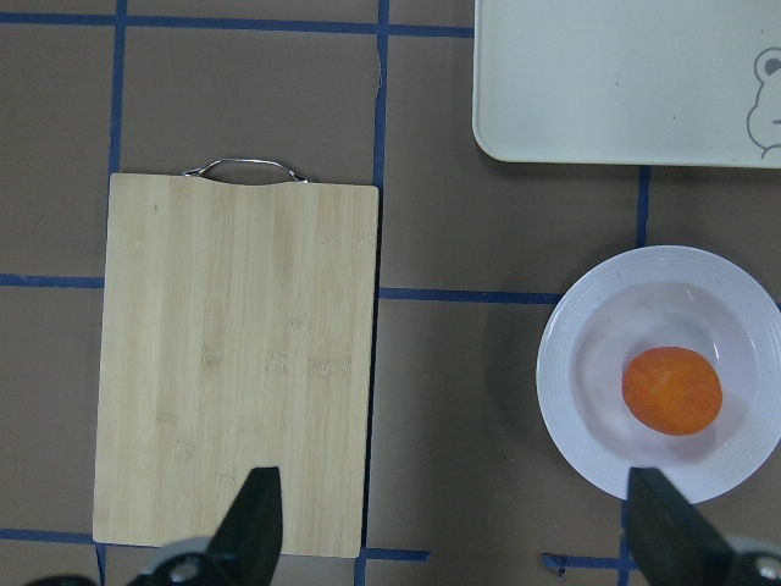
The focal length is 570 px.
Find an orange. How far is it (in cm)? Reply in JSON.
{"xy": [671, 385], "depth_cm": 44.5}
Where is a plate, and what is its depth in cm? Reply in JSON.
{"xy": [654, 296], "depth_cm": 49.5}
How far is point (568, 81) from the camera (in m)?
0.510
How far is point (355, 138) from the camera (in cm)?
51.6
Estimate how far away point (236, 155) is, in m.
0.518
